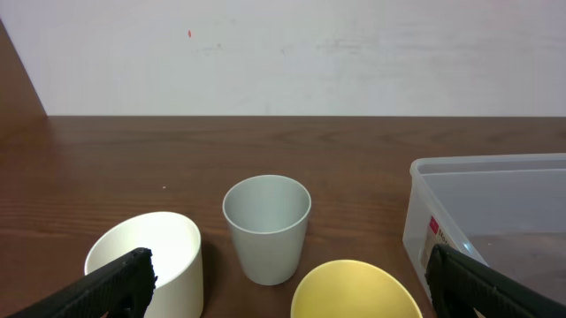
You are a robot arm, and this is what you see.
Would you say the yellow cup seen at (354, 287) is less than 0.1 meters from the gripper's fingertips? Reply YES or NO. NO
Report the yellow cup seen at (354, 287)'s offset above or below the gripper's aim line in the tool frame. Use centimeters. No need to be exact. down: 10 centimeters
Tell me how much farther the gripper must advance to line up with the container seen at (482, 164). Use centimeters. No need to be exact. 17 centimeters
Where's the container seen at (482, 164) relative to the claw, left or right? right
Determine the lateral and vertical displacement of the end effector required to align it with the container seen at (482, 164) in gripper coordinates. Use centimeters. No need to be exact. right: 19 centimeters, down: 5 centimeters
